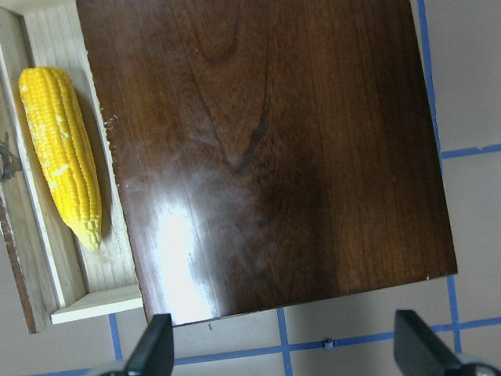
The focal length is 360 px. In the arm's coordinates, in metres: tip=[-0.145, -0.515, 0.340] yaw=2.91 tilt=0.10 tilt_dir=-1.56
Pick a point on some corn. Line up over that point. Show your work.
Corn: pixel (56, 125)
Going straight down, the gripper lands at: (273, 256)
Error right in the image ≈ -0.204 m
Error up in the image ≈ 0.120 m
Image right, in the arm's axes = (cos(yaw), sin(yaw)) = (cos(2.91), sin(2.91)) = (-0.973, 0.230)
Image up, in the arm's axes = (-sin(yaw), cos(yaw)) = (-0.230, -0.973)
Move = error right × image right + error up × image up = -0.204 × (-0.973, 0.230) + 0.120 × (-0.230, -0.973) = (0.171, -0.164) m
New position = tip + move = (-0.145, -0.515) + (0.171, -0.164) = (0.026, -0.679) m
Distance to move = √(0.171² + (-0.164)²) = 0.237 m
Lined up before moving (within 0.02 m)? 0.237 ≥ 0.02, so no
